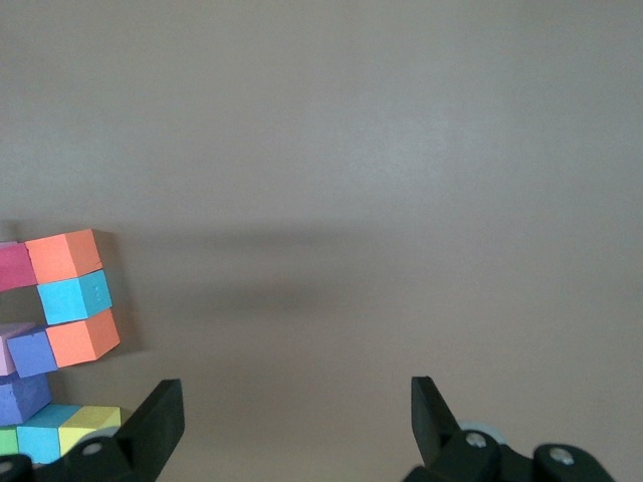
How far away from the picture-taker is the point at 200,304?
1.929ft

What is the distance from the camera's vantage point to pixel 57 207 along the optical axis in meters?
0.576

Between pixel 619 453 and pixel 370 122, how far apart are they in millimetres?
627

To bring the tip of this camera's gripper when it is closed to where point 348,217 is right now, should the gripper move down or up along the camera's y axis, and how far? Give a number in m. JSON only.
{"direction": "up", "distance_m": 0.096}

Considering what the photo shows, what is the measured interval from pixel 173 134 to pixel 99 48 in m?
0.154

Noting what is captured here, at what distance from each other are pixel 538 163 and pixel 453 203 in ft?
0.416

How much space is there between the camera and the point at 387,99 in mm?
533

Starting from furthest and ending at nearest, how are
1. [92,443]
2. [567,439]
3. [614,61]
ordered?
[567,439]
[614,61]
[92,443]

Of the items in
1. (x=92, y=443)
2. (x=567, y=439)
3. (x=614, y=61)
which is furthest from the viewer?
(x=567, y=439)

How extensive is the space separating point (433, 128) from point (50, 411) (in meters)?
0.719

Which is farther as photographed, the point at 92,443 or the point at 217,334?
the point at 217,334

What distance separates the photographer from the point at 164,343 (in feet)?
1.968

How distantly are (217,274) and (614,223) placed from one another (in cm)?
57.3

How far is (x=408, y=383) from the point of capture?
589 millimetres

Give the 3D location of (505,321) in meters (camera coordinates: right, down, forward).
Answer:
(0.268, 0.117, 0.569)

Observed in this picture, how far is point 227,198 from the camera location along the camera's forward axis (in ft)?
1.848

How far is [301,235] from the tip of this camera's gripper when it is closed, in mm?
408

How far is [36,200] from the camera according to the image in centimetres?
57.6

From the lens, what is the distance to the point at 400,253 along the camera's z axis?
0.562m

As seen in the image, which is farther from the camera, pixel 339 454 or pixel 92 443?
pixel 339 454

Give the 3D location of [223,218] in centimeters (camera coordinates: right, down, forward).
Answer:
(-14.6, -3.5, 56.8)

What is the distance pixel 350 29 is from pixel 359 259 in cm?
31.6

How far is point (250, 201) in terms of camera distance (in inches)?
22.12

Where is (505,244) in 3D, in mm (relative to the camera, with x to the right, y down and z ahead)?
(260, 3, 553)

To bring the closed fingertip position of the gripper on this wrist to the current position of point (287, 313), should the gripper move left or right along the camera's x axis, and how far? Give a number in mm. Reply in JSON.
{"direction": "left", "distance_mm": 43}

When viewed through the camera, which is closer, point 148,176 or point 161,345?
point 148,176

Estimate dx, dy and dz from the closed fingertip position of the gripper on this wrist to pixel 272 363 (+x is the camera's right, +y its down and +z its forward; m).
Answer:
(-0.068, 0.125, 0.432)
